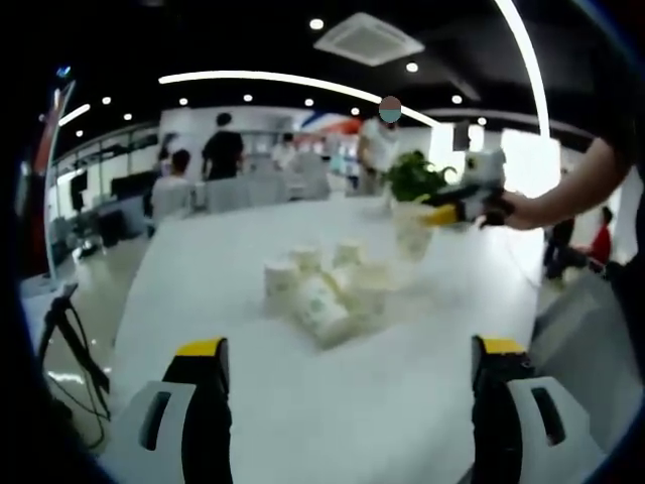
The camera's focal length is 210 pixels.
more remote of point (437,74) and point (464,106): point (464,106)
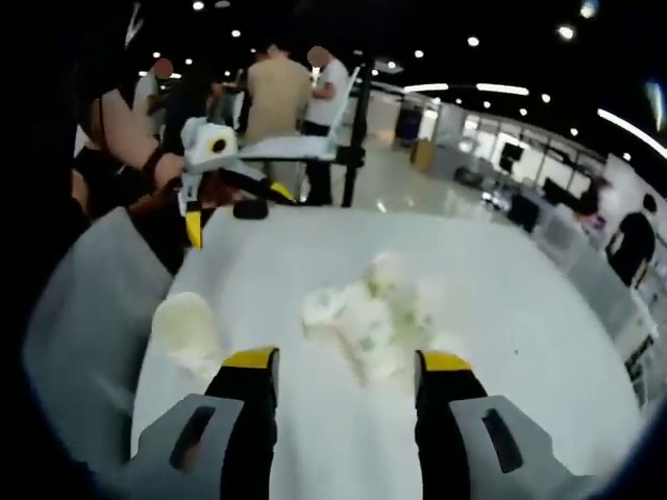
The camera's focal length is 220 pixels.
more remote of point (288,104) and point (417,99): point (417,99)
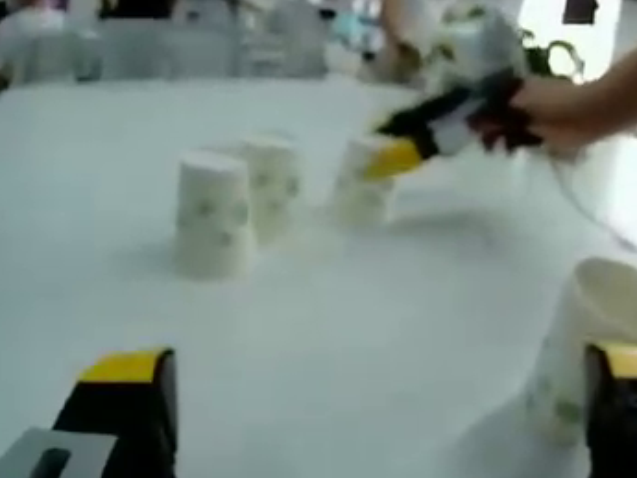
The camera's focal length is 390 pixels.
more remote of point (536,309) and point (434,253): point (434,253)
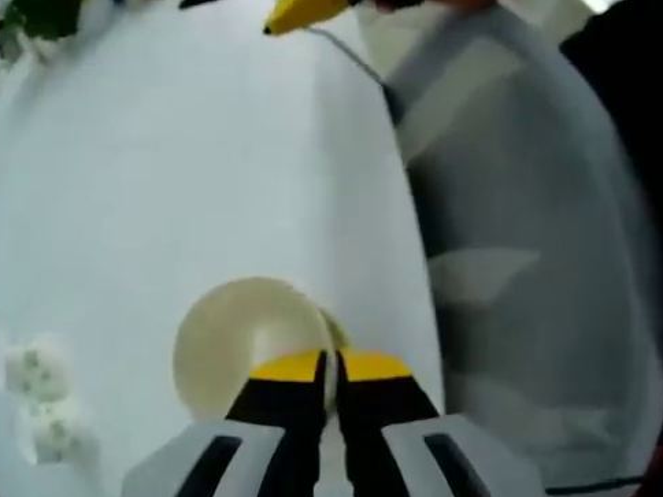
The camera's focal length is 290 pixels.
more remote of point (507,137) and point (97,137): point (97,137)
